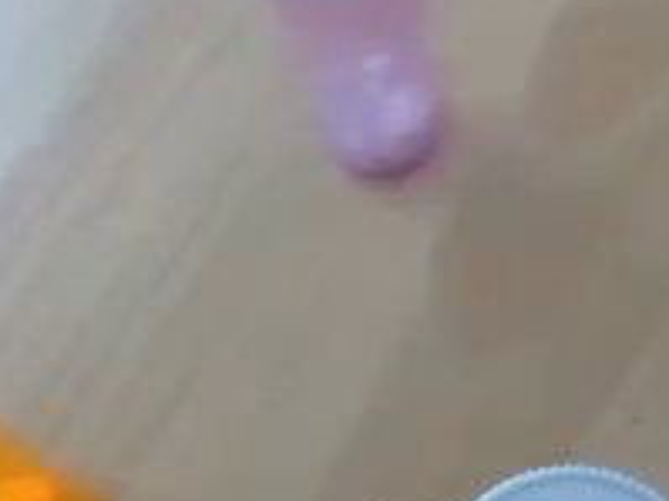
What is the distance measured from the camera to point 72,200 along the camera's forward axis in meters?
0.215

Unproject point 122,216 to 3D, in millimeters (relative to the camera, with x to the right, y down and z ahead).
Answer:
(-39, -6, 211)

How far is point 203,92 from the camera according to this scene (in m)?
0.221

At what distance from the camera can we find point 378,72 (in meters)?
0.180

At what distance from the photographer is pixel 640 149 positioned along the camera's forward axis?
196 millimetres

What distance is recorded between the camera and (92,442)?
0.192m

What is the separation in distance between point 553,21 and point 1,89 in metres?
0.109

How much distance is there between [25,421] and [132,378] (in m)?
0.020

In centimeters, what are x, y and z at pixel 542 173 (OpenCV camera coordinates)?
(3.8, -1.4, 19.8)

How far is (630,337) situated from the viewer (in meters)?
0.181

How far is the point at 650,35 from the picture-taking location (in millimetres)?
206

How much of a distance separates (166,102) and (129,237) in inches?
1.14

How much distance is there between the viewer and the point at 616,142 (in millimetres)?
198

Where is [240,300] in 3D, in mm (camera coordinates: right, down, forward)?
(-16, 9, 199)

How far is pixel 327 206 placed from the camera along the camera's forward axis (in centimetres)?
20.4
